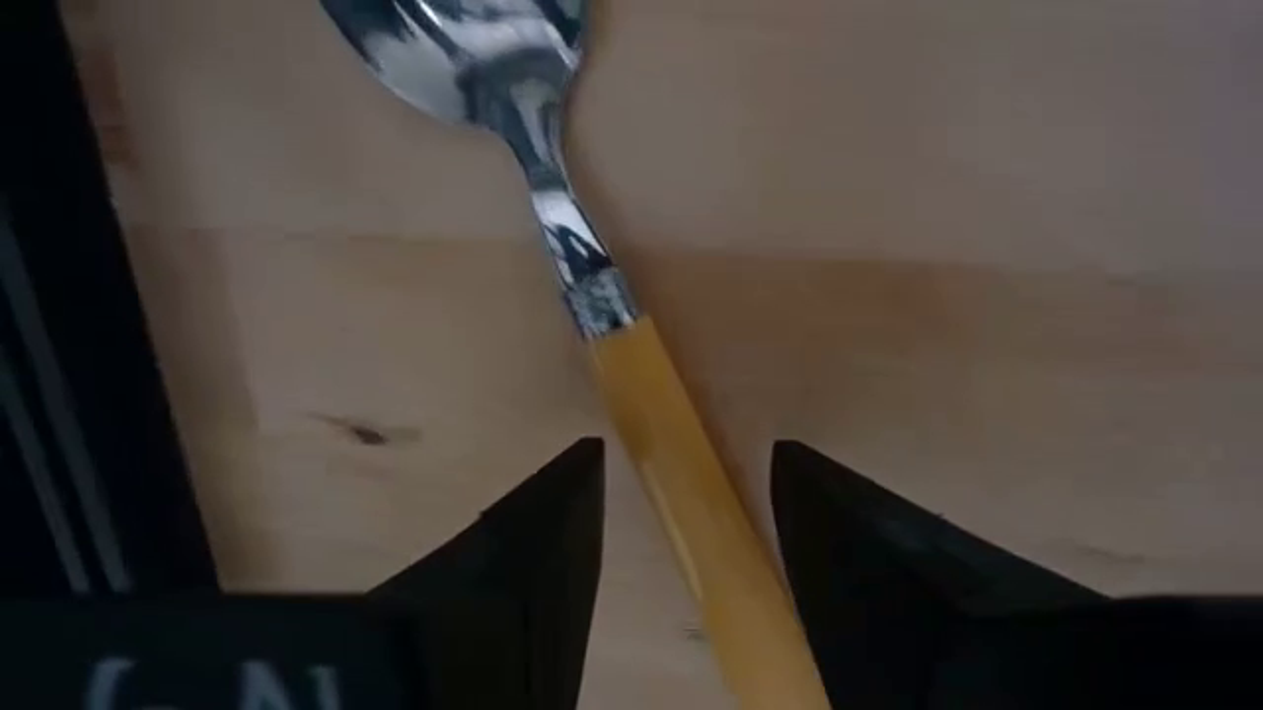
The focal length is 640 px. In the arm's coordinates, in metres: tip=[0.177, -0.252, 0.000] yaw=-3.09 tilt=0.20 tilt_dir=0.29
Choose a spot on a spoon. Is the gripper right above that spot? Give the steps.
Spoon: pixel (476, 58)
Going straight down, the gripper lands at: (702, 440)
Error right in the image ≈ -0.041 m
Error up in the image ≈ 0.066 m
Image right, in the arm's axes = (cos(yaw), sin(yaw)) = (cos(-3.09), sin(-3.09)) = (-0.999, -0.052)
Image up, in the arm's axes = (-sin(yaw), cos(yaw)) = (0.052, -0.999)
Move = error right × image right + error up × image up = -0.041 × (-0.999, -0.052) + 0.066 × (0.052, -0.999) = (0.044, -0.064) m
Target = tip + move = (0.177, -0.252) + (0.044, -0.064) = (0.221, -0.316) m
Length of the move = √(0.044² + (-0.064)²) = 0.078 m
Lined up (within 0.02 m)? 0.078 ≥ 0.02, so no
